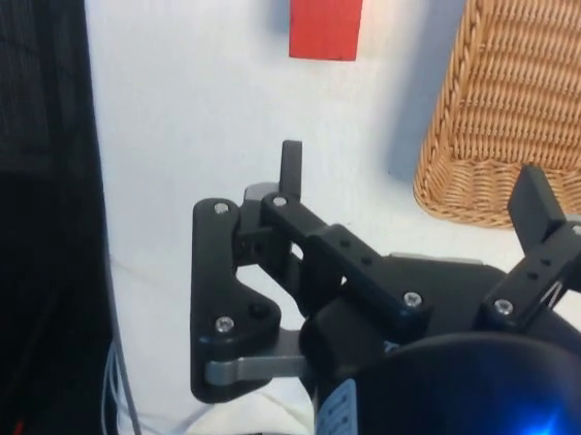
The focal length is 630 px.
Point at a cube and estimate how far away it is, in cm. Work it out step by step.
Pixel: (325, 29)
Opposite edges: (289, 29), (358, 31)
Apparent size = sqrt((358 - 289)^2 + (31 - 29)^2) = 69 px
True size ≈ 4.9 cm
Depth = focal length * true size / apparent size = 630 * 4.9 / 69 = 44.7 cm
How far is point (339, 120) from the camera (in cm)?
54.6
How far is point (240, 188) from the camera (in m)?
0.593
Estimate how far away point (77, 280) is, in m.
1.473
